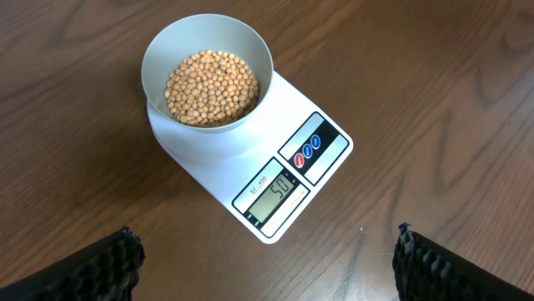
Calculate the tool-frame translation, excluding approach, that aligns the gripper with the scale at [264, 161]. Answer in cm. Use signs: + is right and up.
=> (-0.5, -6.7)
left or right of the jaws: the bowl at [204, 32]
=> left
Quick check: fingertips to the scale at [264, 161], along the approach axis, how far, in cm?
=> 18.6
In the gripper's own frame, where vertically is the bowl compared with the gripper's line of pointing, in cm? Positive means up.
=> +5.9
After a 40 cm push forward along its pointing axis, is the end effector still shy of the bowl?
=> No
